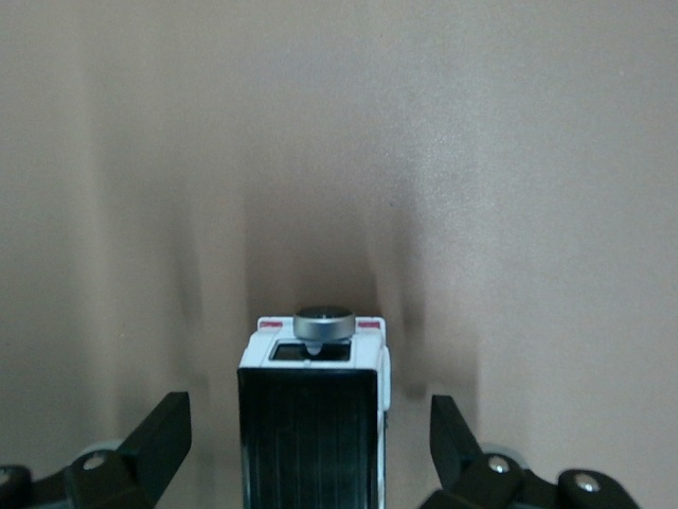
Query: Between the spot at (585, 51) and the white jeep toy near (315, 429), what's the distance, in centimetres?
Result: roughly 16.9 cm
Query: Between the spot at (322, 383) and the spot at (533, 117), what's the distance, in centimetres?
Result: roughly 12.8 cm
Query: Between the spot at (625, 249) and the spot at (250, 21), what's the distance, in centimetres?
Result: roughly 17.5 cm
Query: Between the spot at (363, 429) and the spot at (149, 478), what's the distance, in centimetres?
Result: roughly 6.4 cm
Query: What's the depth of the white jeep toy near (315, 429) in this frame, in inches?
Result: roughly 4.9 in
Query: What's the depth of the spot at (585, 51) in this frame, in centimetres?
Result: roughly 15.6 cm
